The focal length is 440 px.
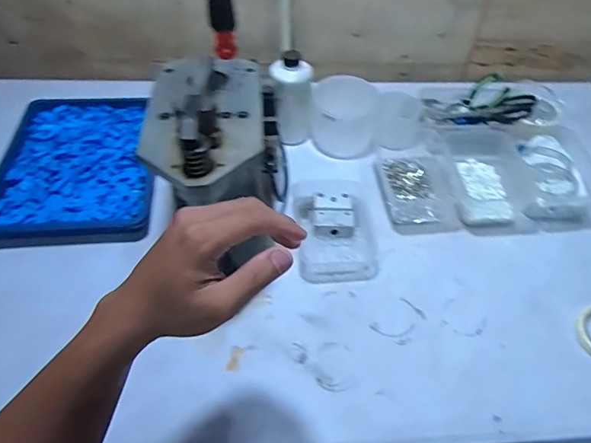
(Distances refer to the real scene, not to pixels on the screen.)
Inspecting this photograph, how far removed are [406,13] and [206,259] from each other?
87.4cm

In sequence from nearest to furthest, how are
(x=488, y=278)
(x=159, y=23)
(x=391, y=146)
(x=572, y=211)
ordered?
(x=488, y=278), (x=572, y=211), (x=391, y=146), (x=159, y=23)

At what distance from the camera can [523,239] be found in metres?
0.687

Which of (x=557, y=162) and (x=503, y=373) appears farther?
(x=557, y=162)

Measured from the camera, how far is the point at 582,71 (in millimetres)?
1103

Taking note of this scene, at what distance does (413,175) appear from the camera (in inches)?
30.25

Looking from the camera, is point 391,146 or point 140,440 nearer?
point 140,440

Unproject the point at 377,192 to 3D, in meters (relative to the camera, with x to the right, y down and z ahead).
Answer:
(0.138, -0.049, 0.732)

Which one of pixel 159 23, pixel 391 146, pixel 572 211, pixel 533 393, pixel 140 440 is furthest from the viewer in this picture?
pixel 159 23

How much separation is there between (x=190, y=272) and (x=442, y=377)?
1.261 ft

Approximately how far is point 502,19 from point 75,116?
932mm

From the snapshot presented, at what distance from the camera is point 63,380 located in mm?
325

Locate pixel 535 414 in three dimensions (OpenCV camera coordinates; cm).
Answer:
(28.2, 22.7, 49.8)

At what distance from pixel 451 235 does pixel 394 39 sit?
53.4cm

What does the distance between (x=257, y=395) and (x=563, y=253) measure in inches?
19.95

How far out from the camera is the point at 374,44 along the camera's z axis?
0.998 metres

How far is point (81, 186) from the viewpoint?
29.10 inches

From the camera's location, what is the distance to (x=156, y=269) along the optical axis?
1.009 ft

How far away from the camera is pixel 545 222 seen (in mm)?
710

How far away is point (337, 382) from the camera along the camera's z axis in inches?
21.14

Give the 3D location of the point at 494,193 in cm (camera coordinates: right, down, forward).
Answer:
(33.9, -4.7, 73.1)

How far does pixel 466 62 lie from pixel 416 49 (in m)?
0.144

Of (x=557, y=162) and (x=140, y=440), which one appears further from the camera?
(x=557, y=162)
